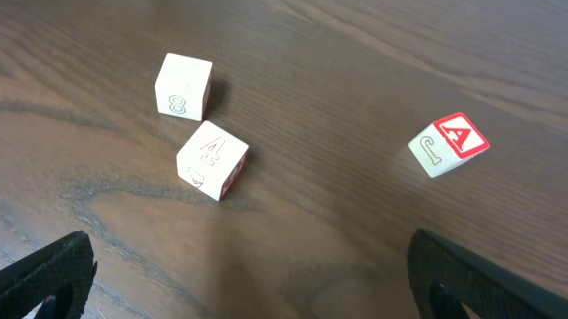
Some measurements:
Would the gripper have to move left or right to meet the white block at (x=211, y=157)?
left

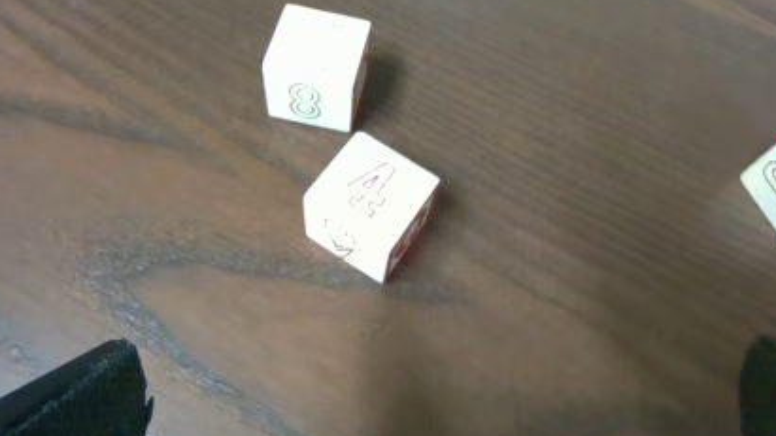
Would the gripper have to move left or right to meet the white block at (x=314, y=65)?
left

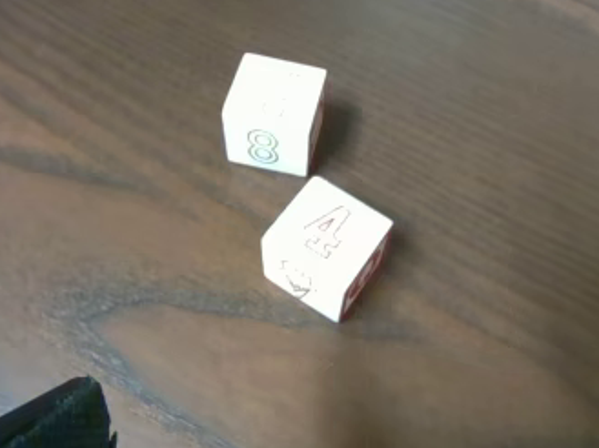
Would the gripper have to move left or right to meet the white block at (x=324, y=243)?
left

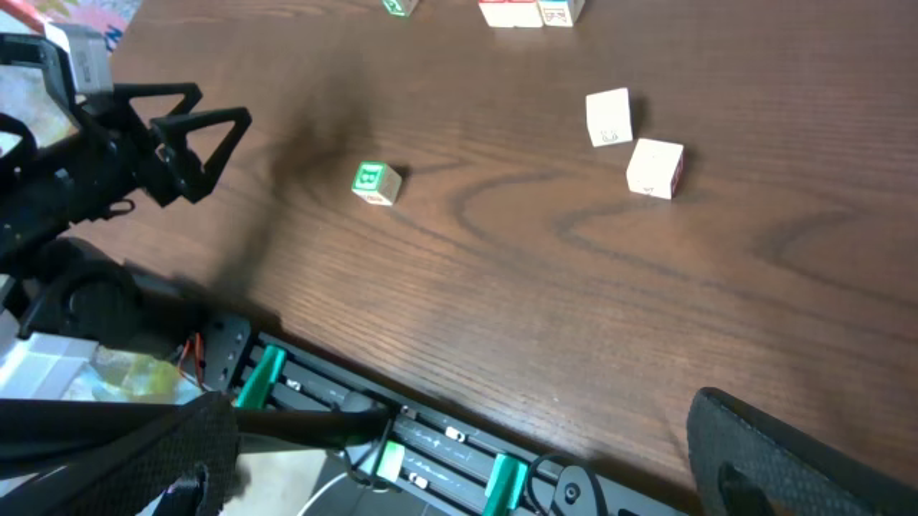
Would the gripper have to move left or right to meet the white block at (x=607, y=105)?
right

